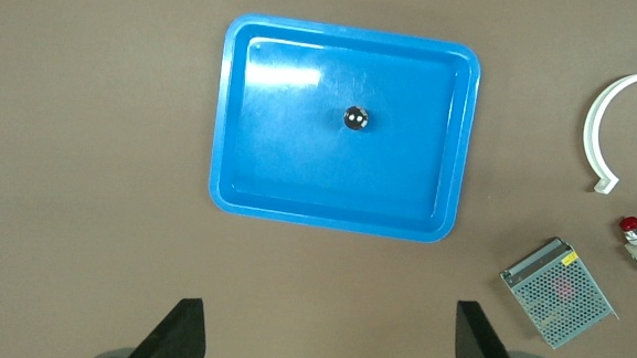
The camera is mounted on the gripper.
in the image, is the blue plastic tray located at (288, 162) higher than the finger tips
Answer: Yes.
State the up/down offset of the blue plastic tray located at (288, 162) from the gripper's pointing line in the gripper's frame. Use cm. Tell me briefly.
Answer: Target offset 2.3 cm up.
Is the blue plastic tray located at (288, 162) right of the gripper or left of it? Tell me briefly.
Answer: Going by the photo, left.
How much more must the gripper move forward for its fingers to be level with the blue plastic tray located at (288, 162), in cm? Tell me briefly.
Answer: Something like 43.2 cm.
